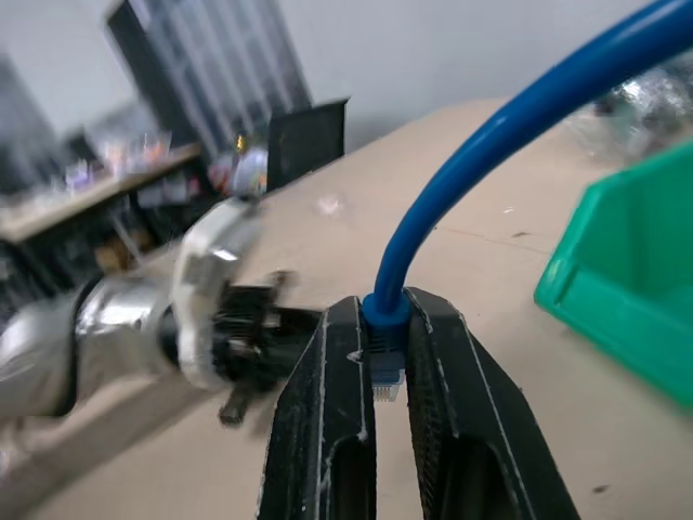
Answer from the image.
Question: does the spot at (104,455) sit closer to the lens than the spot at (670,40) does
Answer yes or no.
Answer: No

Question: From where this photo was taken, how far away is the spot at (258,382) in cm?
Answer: 25.1 cm

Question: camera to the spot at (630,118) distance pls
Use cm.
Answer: 33.5 cm

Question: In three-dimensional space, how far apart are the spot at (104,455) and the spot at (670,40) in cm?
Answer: 33.3 cm

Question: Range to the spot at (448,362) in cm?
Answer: 6.8 cm

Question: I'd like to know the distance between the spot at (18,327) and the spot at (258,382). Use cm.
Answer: 14.5 cm

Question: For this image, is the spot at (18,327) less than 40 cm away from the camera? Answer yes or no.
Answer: Yes

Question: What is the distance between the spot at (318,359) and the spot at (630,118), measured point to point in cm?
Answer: 37.6 cm

